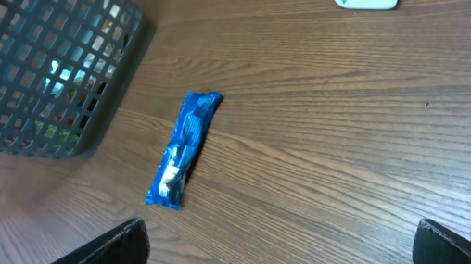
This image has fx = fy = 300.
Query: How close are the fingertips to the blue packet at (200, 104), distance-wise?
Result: 40.5 centimetres
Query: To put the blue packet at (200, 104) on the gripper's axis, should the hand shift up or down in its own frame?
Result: down
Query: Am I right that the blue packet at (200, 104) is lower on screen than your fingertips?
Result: no
